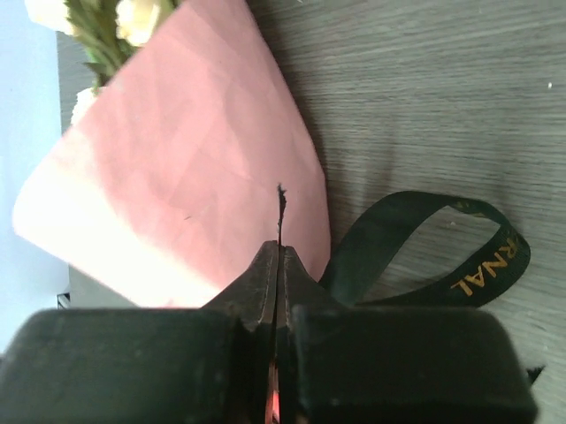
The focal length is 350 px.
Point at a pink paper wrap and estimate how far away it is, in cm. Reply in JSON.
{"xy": [152, 196], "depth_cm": 14.6}
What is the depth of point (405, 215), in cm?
18.2
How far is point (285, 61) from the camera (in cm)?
23.4
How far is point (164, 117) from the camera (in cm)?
15.2
